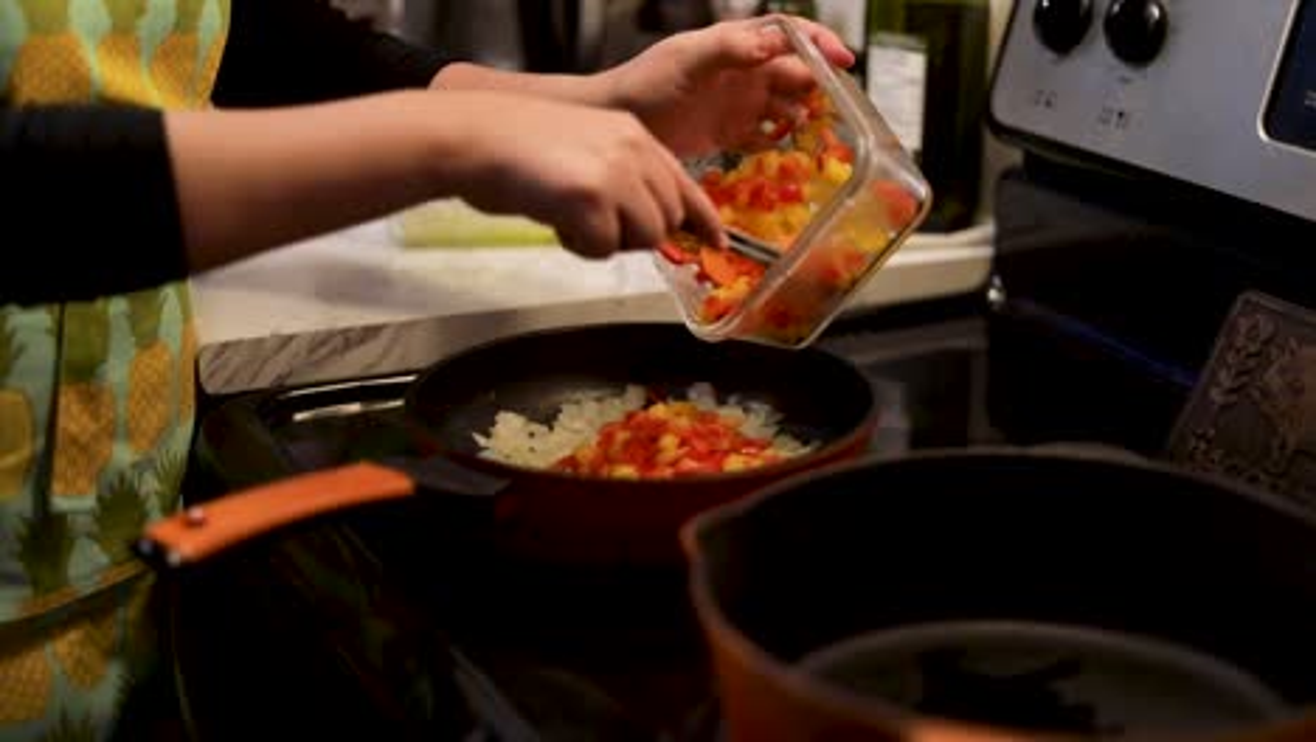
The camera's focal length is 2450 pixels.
how far away is the orange skillet handle from the camera in this shot
Answer in m. Tell me briefly.
1.15 meters from the camera.
what is distance of the glass food container to the camera
Answer in m. Tell me briefly.
About 1.38 meters from the camera.
Estimate depth: the point at column 378, row 333. Answer in m. Tell me briefly.
Close to 1.60 meters.
